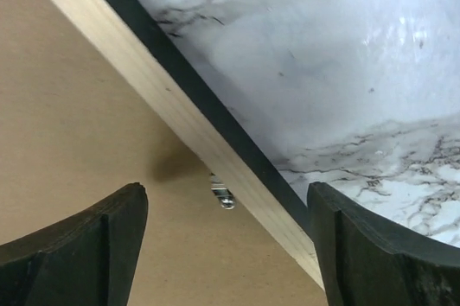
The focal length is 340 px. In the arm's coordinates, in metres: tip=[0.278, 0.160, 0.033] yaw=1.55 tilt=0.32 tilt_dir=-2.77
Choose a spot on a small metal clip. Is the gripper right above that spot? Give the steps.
Small metal clip: at (226, 197)
Where the gripper would land: (227, 191)
Offset right in the image ~ -0.002 m
Offset up in the image ~ -0.010 m
Image right, in the arm's axes = (cos(yaw), sin(yaw)) = (cos(1.55), sin(1.55)) = (0.021, 1.000)
Image up, in the arm's axes = (-sin(yaw), cos(yaw)) = (-1.000, 0.021)
Move = offset right * image right + offset up * image up = -0.002 * (0.021, 1.000) + (-0.010) * (-1.000, 0.021) = (0.010, -0.002) m
Goal = tip + move = (0.278, 0.160) + (0.010, -0.002) = (0.288, 0.158) m
Length of the move = sqrt(0.010**2 + (-0.002)**2) = 0.010 m
Lined up (within 0.02 m)? 0.010 < 0.02, so yes
